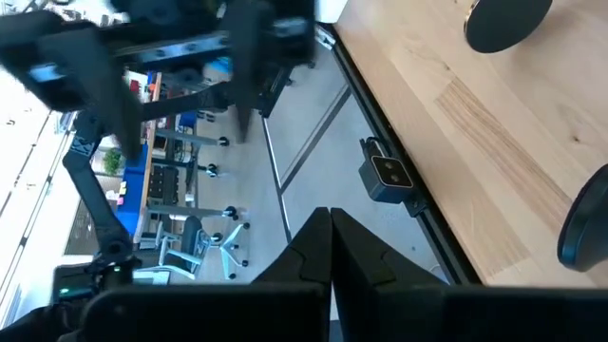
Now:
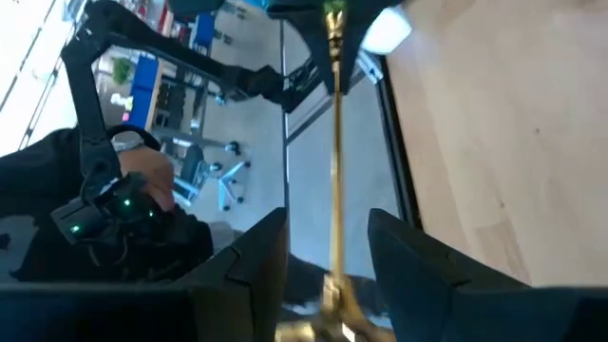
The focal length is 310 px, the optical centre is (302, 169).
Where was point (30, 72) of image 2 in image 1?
[25, 185]
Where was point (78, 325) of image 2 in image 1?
on the gripper
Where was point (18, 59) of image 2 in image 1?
[13, 175]
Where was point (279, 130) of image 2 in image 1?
[272, 183]
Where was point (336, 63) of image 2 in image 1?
moved
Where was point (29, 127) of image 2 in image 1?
[24, 236]
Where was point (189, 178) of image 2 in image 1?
[190, 249]
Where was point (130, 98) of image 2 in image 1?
[123, 186]
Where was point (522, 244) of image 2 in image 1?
[470, 82]
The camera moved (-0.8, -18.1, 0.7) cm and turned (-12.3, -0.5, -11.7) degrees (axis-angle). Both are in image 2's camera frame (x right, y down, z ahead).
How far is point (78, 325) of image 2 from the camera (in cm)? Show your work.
Match in image 1: it moves with the camera, so can't triangulate
Depth ≈ 3.5 cm
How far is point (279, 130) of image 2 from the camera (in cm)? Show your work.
Match in image 1: (272, 183)
Lens distortion: small
With the camera's turn undone = (272, 183) rotated by (12.3, 0.5, 11.7) degrees = (279, 110)
Disparity in y = 110 - 130 = -20 px
Pixels from centre = 110 - 169 = -59 px
Depth = (focal length · move down - pixels from centre · move ahead) / disparity = (310 · (-18.1) - (-59) · 0.7) / (-20) = (-5611 - (-41.3)) / (-20) = -5569.7 / (-20) = 278.5 cm
